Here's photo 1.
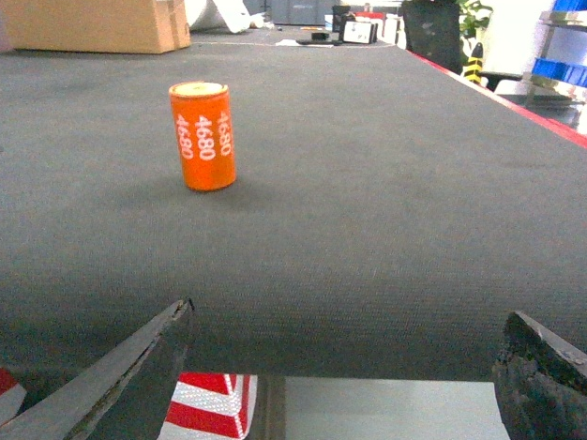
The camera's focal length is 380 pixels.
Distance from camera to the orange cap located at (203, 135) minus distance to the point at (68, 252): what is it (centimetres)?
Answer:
4.7 centimeters.
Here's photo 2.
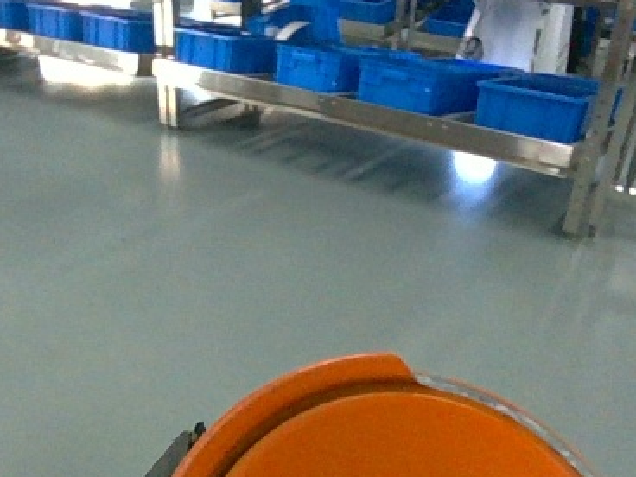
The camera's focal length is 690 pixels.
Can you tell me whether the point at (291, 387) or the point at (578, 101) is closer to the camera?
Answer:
The point at (291, 387).
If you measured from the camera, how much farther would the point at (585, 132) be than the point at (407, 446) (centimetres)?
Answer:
241.3 centimeters.
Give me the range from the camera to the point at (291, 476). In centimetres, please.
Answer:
6.7 centimeters.
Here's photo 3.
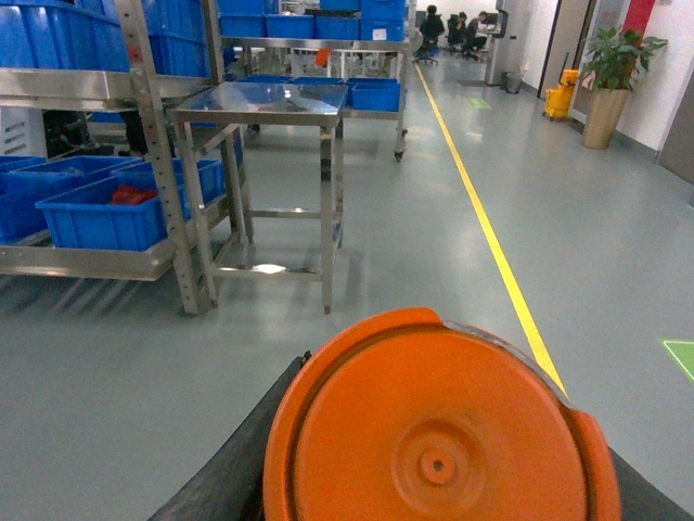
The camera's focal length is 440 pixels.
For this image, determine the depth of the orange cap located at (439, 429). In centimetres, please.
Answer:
6.9 centimeters.
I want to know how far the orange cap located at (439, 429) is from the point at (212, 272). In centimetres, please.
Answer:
173.6 centimeters.
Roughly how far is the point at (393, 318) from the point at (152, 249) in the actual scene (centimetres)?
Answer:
155.9 centimeters.
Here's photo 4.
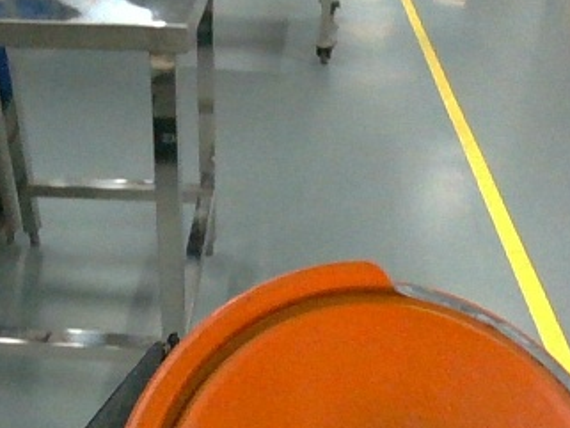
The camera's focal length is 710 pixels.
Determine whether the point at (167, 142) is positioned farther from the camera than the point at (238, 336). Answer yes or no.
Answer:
Yes.
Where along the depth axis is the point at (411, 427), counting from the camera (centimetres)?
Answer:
6.9 centimeters.
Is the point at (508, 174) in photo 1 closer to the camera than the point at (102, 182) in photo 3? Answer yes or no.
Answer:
Yes.
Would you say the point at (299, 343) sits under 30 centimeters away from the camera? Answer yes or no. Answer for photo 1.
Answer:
Yes.
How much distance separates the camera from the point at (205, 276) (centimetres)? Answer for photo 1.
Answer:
24.4 centimeters.
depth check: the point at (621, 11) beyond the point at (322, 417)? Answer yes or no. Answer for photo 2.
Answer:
Yes.
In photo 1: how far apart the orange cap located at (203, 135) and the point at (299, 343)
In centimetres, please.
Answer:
17.9 centimeters.
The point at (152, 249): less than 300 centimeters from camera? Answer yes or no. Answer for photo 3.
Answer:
Yes.
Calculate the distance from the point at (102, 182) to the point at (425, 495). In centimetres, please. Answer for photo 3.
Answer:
198.1 centimeters.
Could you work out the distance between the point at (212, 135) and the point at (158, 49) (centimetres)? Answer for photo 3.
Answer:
33.9 centimeters.
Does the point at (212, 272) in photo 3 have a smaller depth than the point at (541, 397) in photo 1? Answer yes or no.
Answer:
No.
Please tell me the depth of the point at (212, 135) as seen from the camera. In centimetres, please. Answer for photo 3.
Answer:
169.6 centimeters.
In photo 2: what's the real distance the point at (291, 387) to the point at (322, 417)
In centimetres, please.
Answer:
0.5 centimeters.
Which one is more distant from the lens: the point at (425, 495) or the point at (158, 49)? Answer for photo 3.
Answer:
The point at (158, 49).
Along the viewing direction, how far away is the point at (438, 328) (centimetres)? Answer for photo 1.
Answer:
23.7 centimeters.
